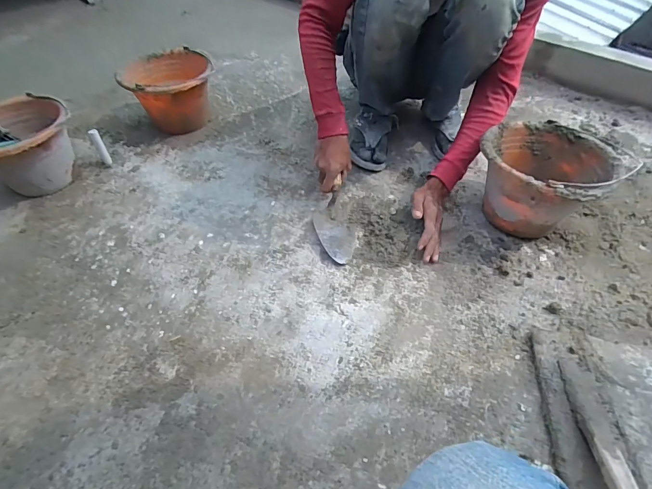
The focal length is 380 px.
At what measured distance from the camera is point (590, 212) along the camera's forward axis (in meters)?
0.864

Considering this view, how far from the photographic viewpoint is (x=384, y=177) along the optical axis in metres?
0.983

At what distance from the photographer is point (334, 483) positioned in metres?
0.546

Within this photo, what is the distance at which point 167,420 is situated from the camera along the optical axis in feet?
2.015

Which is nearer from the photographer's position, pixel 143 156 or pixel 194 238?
pixel 194 238

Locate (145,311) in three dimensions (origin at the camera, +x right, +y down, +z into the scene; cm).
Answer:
(-35.6, 13.2, 74.4)

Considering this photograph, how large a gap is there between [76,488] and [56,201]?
71.6cm

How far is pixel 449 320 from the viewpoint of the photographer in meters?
0.713

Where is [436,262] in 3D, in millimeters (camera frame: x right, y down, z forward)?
(234, 38, 794)

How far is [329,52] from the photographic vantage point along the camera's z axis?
33.31 inches

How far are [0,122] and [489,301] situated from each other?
4.063ft

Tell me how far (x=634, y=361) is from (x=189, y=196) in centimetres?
99.3

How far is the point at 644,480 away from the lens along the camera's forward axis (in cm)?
53.1

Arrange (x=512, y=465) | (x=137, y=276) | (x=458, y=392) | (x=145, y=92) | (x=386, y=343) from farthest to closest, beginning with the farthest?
1. (x=145, y=92)
2. (x=137, y=276)
3. (x=386, y=343)
4. (x=458, y=392)
5. (x=512, y=465)

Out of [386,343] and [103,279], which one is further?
[103,279]

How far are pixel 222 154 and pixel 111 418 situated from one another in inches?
27.97

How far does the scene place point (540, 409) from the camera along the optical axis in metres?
0.597

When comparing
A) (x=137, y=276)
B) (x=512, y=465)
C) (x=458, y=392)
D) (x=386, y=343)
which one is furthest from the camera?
(x=137, y=276)

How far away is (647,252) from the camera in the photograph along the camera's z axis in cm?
80.2

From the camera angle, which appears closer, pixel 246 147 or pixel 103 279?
pixel 103 279

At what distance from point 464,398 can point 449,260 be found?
0.290 metres

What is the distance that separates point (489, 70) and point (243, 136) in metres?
0.684

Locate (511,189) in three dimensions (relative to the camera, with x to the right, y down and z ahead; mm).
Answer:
(367, -108, 749)
